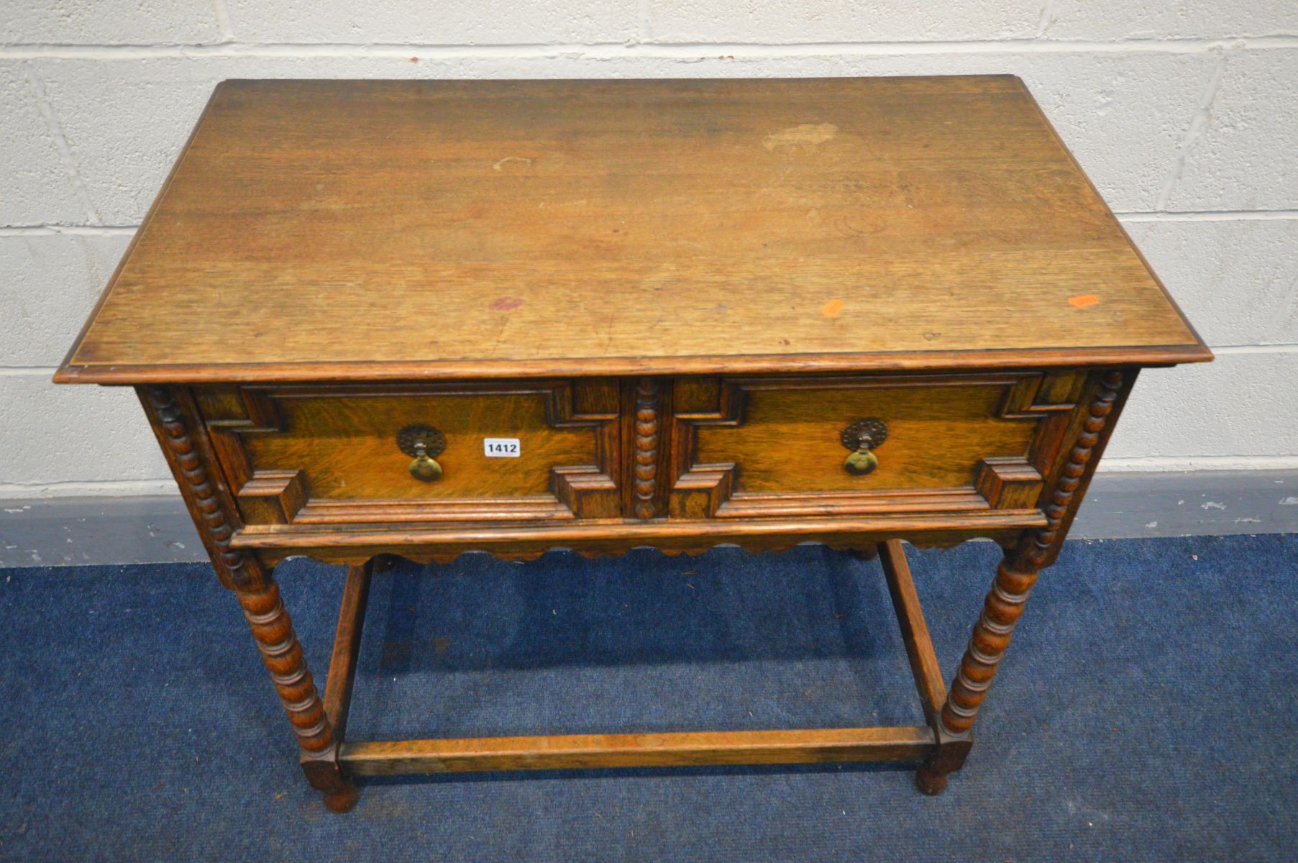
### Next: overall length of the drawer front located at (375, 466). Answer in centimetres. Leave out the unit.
34.9

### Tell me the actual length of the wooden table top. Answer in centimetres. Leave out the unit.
86.7

